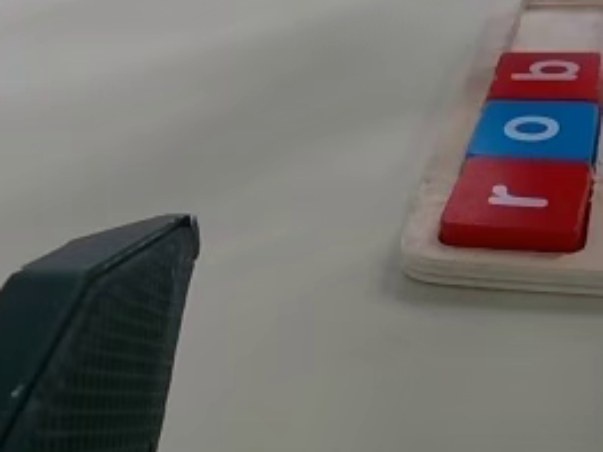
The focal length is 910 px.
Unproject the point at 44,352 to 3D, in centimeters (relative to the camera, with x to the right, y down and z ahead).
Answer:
(-1.8, 0.9, 6.9)

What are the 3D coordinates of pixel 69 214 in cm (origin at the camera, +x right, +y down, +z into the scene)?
(-6.0, -0.3, 25.0)

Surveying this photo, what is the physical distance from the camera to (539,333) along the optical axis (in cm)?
18.0

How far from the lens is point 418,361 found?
0.590 ft

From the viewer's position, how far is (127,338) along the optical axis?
8.3 centimetres

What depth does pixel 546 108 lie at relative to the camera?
0.775 feet

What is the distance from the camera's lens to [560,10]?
0.974 feet

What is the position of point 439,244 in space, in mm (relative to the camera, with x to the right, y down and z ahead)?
(31, 4, 201)

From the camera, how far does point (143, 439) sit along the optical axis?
3.44 inches

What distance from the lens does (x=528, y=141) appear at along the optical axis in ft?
0.73

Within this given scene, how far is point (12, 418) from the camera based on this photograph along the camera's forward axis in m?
0.06

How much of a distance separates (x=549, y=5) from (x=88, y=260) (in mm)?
254

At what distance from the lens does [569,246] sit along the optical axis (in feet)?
0.62
